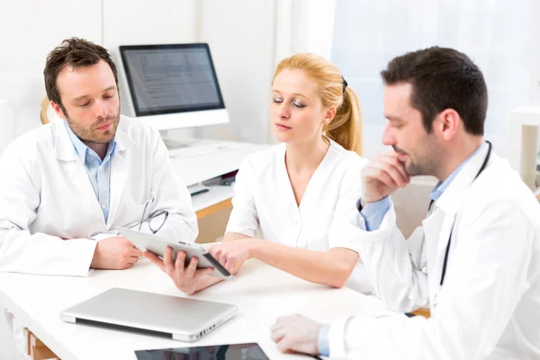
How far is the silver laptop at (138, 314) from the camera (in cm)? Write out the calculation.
Opposite edges: (60, 317), (236, 308)
Physical size ≈ 35.9 cm
Size in the image = √((236 − 60)² + (317 − 308)²) = 176 px
Focal length ≈ 710 px
Depth = focal length × physical size ÷ size in the image = 710 × 35.9 ÷ 176 = 144.8 cm
